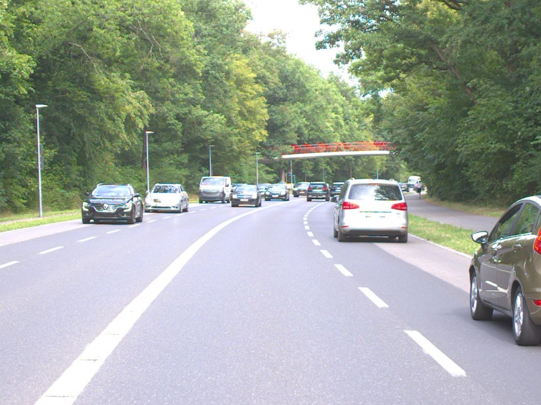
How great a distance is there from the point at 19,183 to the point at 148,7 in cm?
1114

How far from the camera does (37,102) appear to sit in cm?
7424

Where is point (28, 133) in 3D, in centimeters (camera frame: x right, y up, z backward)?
(-1164, 329, -6722)

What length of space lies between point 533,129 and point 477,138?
3.29 metres

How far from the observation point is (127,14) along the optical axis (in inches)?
2849

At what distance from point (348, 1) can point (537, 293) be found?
62857mm

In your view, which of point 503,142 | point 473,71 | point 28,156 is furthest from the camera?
point 473,71

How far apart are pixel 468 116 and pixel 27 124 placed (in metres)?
25.0

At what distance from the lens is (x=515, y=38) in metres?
64.6

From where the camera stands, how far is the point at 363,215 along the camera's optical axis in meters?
36.2

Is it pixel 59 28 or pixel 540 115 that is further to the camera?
pixel 59 28

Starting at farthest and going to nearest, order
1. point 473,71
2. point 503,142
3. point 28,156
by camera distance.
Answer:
point 473,71 → point 28,156 → point 503,142

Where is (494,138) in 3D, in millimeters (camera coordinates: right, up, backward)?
(10209, 2930, -64219)

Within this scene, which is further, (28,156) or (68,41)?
(68,41)

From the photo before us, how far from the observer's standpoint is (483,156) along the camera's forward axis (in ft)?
238

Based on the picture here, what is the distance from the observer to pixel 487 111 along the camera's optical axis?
213 feet

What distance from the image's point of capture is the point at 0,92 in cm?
6434

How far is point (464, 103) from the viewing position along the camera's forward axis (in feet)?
261

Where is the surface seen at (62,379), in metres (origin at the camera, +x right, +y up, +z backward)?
(-1.57, -1.33, -10.56)

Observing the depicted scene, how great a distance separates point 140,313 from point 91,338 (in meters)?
2.58

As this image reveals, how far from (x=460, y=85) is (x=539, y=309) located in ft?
220

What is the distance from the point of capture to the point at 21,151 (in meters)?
67.4
